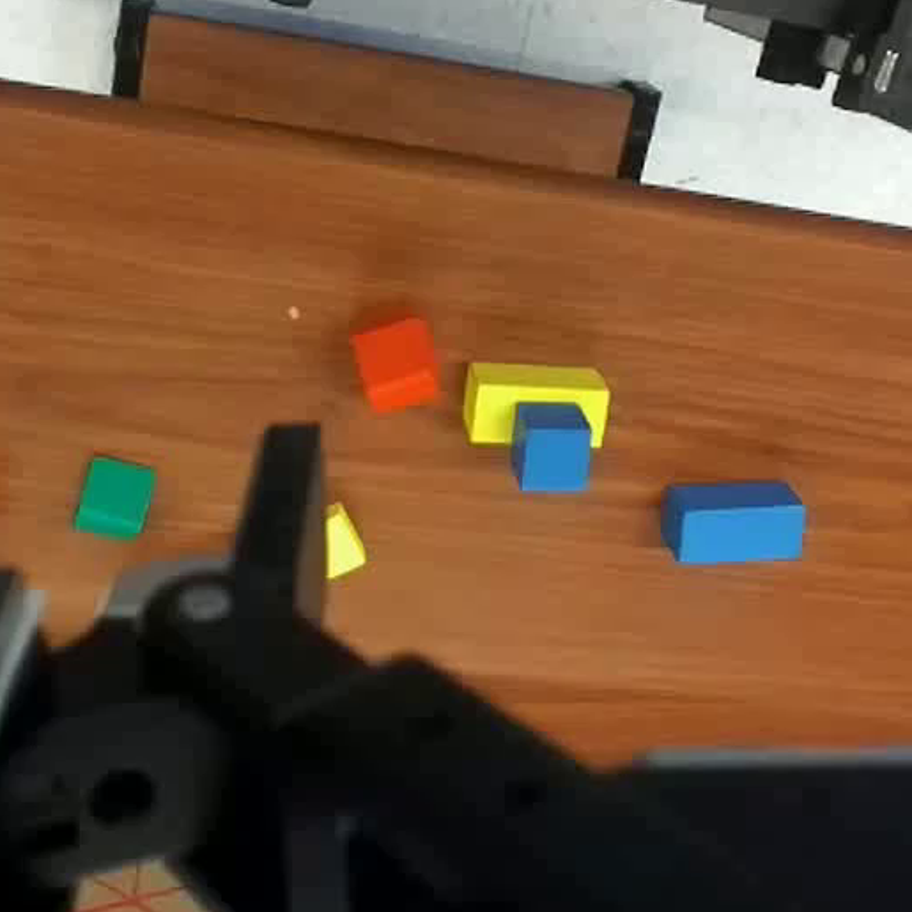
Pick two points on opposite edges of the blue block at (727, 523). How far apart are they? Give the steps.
True size ~ 6.7 cm
Edges: (663, 526), (804, 520)
Size in pixels = sqrt((804 - 663)**2 + (526 - 520)**2) = 141 px
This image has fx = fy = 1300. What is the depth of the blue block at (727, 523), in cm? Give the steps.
Distance from the camera = focal length * true size / size in pixels = 1300 * 6.7 / 141 = 61.8 cm
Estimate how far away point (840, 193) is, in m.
1.392
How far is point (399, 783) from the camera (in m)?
0.084
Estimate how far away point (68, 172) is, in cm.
54.7
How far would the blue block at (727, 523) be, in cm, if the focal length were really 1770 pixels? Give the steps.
Distance from the camera = focal length * true size / size in pixels = 1770 * 6.7 / 141 = 84.1 cm
